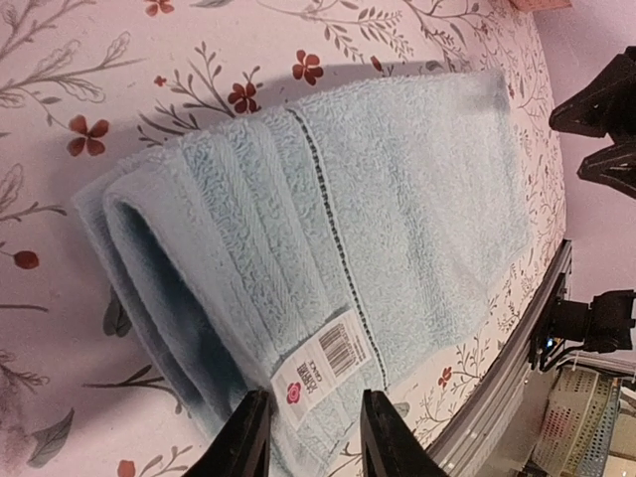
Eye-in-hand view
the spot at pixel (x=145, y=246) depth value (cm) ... 8.2
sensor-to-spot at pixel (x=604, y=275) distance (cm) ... 52.6
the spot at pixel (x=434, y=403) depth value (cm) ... 22.3
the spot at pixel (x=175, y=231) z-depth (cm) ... 8.3
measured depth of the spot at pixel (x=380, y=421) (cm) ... 7.3
